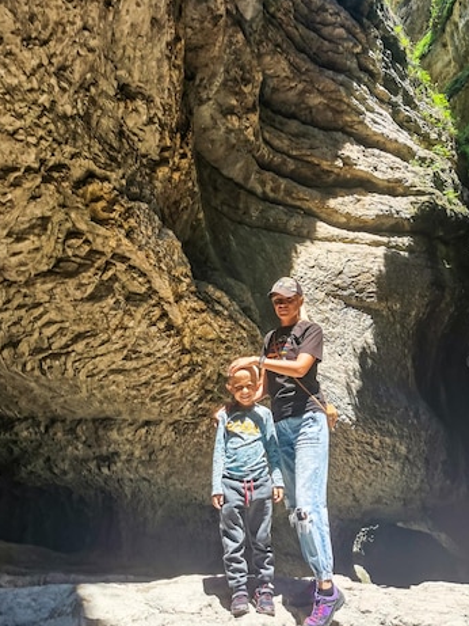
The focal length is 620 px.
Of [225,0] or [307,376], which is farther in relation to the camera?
[225,0]

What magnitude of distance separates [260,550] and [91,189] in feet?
10.9

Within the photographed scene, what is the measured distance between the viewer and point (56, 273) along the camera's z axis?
5.80m

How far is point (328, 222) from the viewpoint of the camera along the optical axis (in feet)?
29.7

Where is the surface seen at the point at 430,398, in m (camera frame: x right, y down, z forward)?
(3.10, 1.35, 9.76)

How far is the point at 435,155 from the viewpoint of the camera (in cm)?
1038

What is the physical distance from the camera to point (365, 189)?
941 cm

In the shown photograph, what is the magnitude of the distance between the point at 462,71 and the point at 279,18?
6441 millimetres

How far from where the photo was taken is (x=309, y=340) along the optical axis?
15.3ft

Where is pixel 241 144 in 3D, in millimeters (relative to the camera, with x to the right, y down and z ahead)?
(100, -2239, 8166)

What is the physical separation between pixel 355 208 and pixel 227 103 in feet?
8.52

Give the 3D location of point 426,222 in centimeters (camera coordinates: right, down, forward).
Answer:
(299, -142, 953)

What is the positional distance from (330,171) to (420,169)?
5.92 feet

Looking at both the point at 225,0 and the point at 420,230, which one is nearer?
the point at 225,0

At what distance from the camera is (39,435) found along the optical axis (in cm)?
695

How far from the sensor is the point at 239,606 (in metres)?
4.42

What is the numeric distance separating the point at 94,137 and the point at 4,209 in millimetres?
994

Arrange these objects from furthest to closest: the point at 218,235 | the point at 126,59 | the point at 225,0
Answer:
the point at 218,235 → the point at 225,0 → the point at 126,59

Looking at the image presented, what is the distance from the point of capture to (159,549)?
758 cm

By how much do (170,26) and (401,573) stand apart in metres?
8.84

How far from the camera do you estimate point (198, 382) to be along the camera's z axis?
7.07 meters

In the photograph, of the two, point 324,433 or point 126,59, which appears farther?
point 126,59

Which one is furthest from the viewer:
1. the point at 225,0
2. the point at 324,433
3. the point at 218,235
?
the point at 218,235
